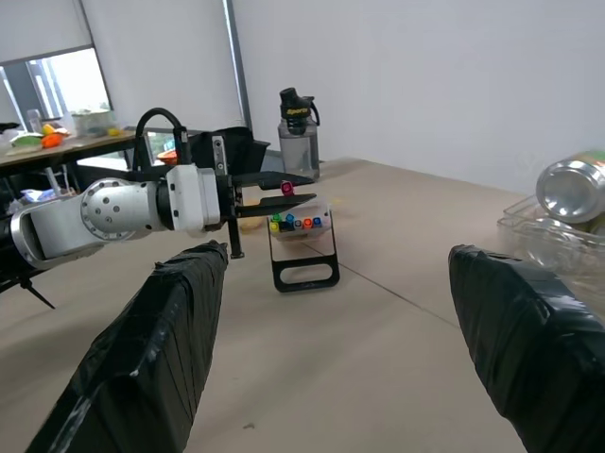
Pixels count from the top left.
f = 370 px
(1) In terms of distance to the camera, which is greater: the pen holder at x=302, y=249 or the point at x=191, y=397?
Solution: pen holder at x=302, y=249
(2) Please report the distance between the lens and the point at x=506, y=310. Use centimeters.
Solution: 7.2
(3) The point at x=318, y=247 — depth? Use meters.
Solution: 0.477
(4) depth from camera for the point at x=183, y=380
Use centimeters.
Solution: 6.8
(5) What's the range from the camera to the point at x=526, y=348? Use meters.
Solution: 0.066
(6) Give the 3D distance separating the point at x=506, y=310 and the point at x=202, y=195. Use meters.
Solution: 0.255
